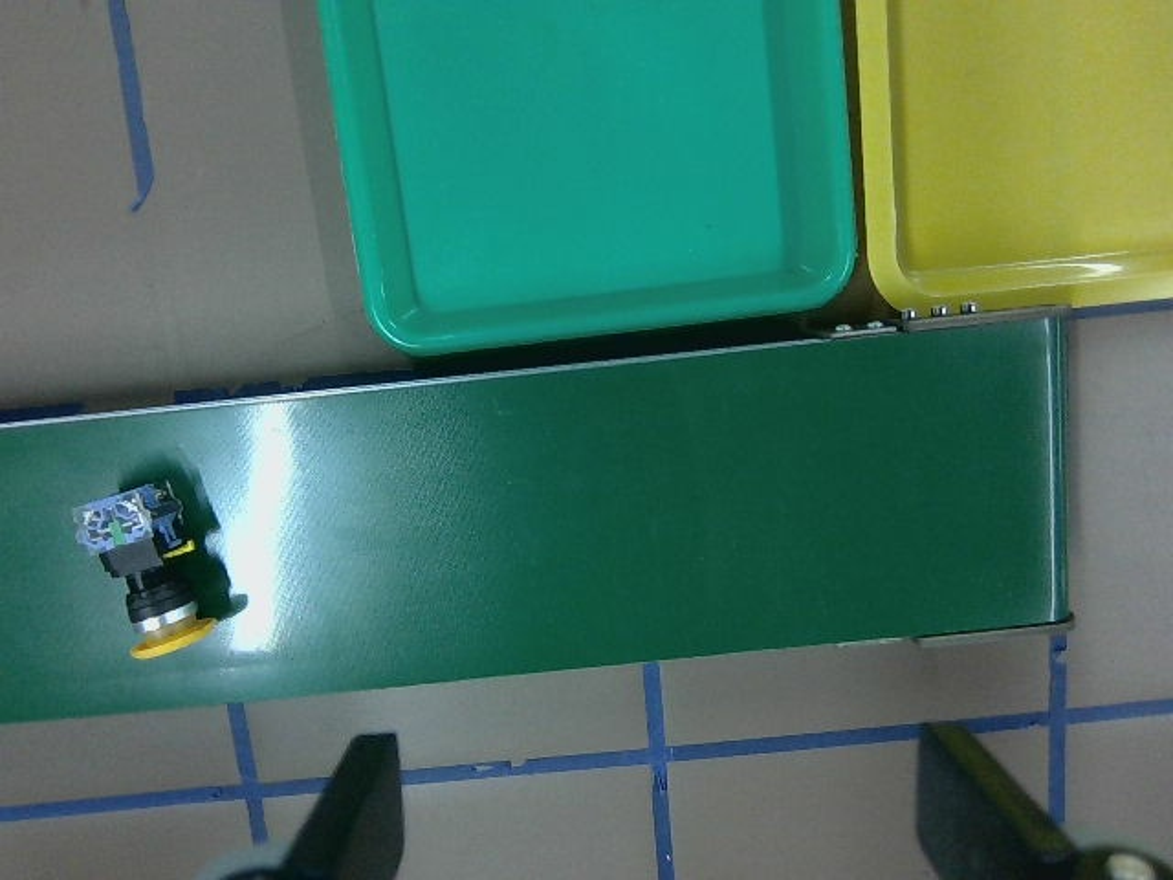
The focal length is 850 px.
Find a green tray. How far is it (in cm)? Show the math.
Location: (569, 169)
Edge pixels: (346, 179), (847, 147)
Apparent size = √((847 - 346)² + (179 - 147)²) = 502 px
Real size ≈ 25.1 cm
Depth = focal length × real size / apparent size = 850 × 25.1 / 502 = 42.5 cm
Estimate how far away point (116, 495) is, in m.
0.404
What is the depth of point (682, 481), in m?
0.408
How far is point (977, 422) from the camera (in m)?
0.402
